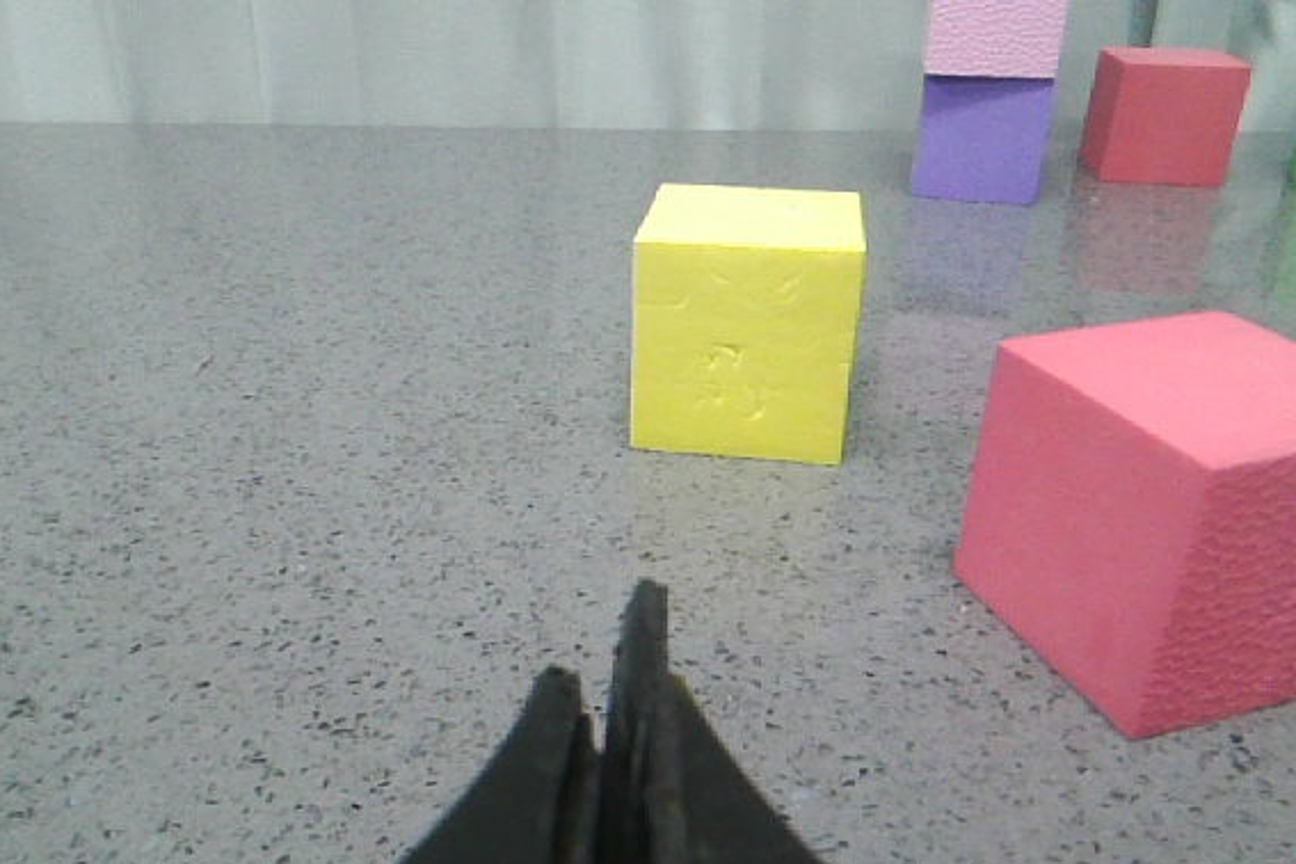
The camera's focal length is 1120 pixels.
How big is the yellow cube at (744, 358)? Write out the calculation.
True size ≈ 8.1 cm
Edges: (739, 456), (753, 189)
Size in pixels = √((753 − 739)² + (456 − 189)²) = 267 px
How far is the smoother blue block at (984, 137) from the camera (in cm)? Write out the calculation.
True size ≈ 5.9 cm
Edges: (920, 129), (1045, 145)
Size in pixels = √((1045 − 920)² + (145 − 129)²) = 126 px
Depth = focal length × true size ÷ size in pixels = 1120 × 5.9 ÷ 126 = 52.4 cm
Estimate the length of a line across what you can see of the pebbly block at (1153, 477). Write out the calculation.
True size ≈ 8.9 cm
Edges: (1153, 321), (1153, 732)
Size in pixels = 732 − 321 = 411 px
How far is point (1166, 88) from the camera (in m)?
0.57
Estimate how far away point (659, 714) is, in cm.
10.7
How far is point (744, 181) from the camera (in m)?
0.60
